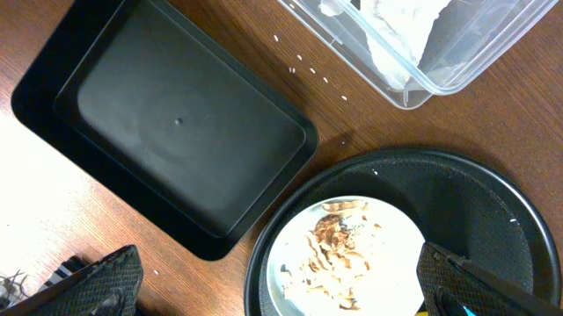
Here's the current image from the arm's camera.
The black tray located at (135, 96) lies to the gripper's left.
